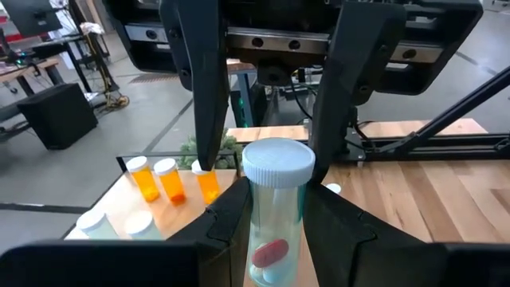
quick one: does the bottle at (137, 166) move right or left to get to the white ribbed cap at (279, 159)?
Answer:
right
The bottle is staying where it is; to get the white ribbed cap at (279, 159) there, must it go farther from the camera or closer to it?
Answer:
farther
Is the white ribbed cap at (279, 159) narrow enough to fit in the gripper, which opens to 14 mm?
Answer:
No.
